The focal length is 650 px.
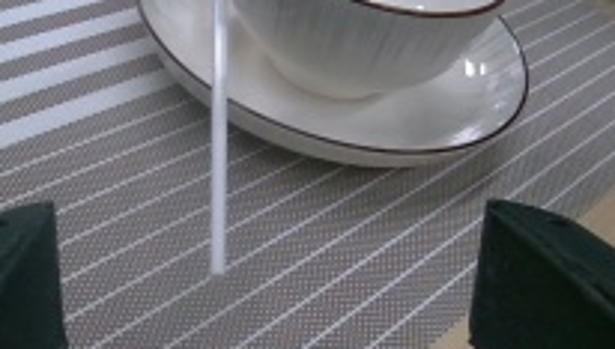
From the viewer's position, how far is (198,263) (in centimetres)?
22.1

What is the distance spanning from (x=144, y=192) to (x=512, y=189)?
163 millimetres

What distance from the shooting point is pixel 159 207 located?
0.765 ft

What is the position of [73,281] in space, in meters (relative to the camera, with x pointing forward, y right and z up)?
(0.201, -0.076, -0.035)

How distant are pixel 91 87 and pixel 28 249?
20.5 cm

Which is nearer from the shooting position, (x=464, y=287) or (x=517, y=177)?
(x=464, y=287)

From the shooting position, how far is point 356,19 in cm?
23.0

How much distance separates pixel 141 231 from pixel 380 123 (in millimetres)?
120

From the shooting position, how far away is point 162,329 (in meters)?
0.200

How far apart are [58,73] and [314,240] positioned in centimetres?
13.0

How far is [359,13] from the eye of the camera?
229 millimetres

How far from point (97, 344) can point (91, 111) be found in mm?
106

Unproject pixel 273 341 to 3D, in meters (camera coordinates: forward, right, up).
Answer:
(0.210, -0.012, -0.055)

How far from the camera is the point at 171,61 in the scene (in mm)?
247

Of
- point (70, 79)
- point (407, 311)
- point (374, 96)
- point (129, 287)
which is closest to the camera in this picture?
point (129, 287)

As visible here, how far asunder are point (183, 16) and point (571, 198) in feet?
0.638

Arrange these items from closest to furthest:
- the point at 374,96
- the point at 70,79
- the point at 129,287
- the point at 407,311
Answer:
the point at 129,287, the point at 407,311, the point at 70,79, the point at 374,96

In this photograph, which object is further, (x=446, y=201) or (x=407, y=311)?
(x=446, y=201)

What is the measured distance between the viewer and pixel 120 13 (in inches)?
12.12

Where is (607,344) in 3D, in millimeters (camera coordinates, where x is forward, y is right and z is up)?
(76, 33, -19)

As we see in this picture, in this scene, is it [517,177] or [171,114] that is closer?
[171,114]

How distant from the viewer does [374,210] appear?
0.266 metres

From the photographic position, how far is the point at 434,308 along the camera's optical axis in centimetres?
24.0
